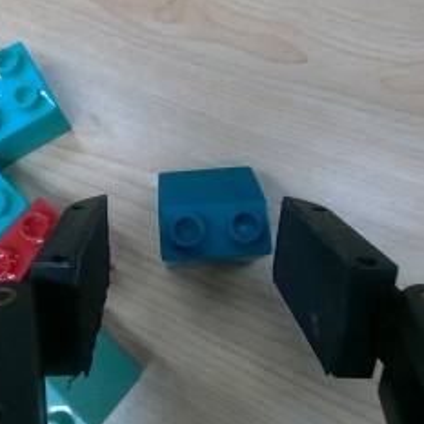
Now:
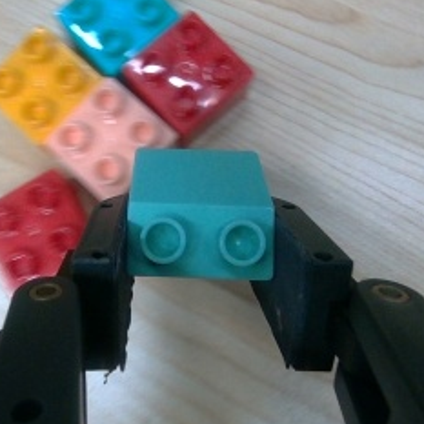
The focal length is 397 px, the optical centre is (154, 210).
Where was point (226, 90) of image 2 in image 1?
hidden
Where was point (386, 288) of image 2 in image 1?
on the gripper
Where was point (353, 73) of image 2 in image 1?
hidden
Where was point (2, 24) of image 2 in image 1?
out of view
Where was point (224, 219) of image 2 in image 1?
moved
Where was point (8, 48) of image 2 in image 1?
out of view
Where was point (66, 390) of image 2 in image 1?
on the gripper
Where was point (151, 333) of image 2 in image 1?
out of view
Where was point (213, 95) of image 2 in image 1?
hidden
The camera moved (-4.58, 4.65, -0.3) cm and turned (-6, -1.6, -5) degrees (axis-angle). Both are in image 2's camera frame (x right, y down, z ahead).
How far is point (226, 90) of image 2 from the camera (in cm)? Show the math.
In image 1: hidden, so can't triangulate
Depth by eye: about 13.0 cm
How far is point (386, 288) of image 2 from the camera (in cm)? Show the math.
In image 1: it moves with the camera, so can't triangulate
Depth by eye: about 7.1 cm
